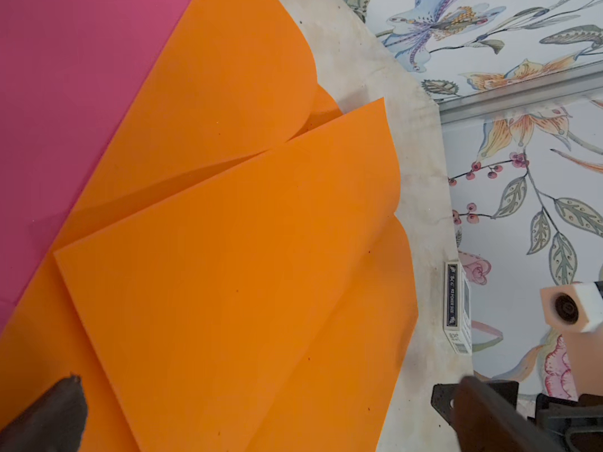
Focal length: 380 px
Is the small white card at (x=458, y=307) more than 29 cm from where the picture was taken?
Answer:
yep
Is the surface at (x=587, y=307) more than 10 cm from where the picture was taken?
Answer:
yep
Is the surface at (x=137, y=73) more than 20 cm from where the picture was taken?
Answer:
nope
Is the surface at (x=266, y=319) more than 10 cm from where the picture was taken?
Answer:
yep
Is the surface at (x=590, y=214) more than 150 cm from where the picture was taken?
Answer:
nope
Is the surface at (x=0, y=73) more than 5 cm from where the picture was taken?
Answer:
yep
